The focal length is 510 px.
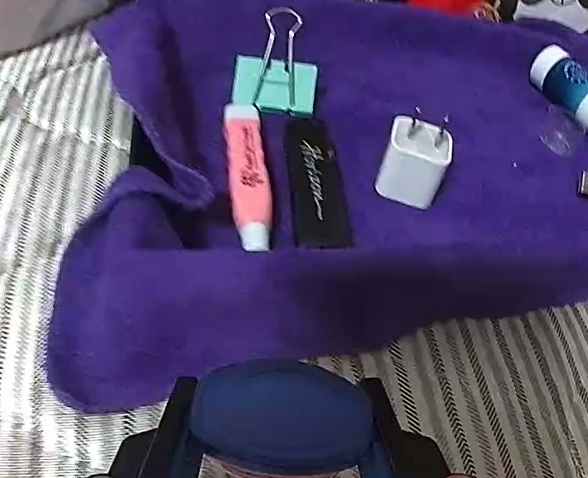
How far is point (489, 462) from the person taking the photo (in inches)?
6.14

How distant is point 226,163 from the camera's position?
0.23 metres

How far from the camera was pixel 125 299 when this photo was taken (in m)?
0.14

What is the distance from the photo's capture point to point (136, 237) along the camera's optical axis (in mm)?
150

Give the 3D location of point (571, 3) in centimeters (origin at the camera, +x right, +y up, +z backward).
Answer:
(22.7, 19.4, -33.8)

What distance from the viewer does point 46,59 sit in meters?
0.28

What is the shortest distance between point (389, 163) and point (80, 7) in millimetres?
237

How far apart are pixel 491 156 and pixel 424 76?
0.08 metres

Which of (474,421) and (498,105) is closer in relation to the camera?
(474,421)

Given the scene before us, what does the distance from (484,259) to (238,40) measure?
19.5 centimetres

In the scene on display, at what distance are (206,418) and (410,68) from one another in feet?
0.91

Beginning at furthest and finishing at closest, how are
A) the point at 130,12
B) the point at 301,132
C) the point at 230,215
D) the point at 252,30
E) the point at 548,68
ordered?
1. the point at 548,68
2. the point at 252,30
3. the point at 130,12
4. the point at 301,132
5. the point at 230,215

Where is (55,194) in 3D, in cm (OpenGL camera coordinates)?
(-10.5, 2.1, -20.8)

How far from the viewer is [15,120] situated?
9.37 inches

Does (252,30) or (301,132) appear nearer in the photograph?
(301,132)

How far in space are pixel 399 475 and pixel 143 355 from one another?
0.313 feet

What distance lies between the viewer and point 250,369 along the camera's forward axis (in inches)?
4.12

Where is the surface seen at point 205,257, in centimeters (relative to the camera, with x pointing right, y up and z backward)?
(-2.6, -0.6, -14.9)

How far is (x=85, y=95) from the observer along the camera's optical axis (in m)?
0.26

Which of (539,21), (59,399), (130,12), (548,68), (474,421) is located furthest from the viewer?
(539,21)

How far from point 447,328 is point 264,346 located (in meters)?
0.07

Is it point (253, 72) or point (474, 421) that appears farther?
point (253, 72)

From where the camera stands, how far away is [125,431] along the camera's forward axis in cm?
14.6
